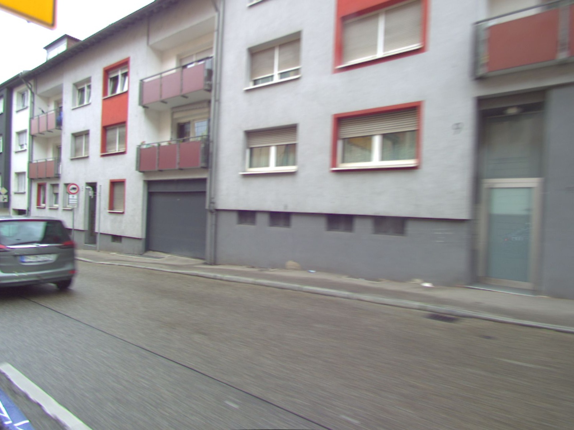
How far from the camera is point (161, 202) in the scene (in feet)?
50.0

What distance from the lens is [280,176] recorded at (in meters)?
11.0

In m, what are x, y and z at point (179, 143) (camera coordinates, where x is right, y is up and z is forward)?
(-4.78, 3.07, 15.71)

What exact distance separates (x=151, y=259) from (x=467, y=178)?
1197cm

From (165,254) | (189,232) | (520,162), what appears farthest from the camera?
(165,254)

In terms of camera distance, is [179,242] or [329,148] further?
[179,242]

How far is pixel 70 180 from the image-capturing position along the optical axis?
64.7ft

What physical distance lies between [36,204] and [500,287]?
25546 mm

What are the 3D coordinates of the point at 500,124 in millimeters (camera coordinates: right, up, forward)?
(4858, 2001, 8306)

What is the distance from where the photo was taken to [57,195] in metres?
20.6

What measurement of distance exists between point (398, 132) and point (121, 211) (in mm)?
13274

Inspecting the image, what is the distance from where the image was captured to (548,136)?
7.17 meters

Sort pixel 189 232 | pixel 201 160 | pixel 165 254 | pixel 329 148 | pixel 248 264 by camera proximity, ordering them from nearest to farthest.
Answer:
pixel 329 148
pixel 248 264
pixel 201 160
pixel 189 232
pixel 165 254

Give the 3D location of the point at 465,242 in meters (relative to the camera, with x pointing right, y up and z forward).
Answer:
(3.91, -0.58, 7.98)

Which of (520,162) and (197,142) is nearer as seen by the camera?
(520,162)

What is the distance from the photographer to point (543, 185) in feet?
25.3

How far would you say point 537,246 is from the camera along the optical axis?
7.82m

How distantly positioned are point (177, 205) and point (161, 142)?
135 inches

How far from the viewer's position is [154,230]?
15.4 m

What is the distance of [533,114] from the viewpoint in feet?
26.1

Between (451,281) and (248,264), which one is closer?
(451,281)

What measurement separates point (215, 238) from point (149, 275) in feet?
8.72

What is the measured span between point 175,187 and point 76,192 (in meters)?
8.24
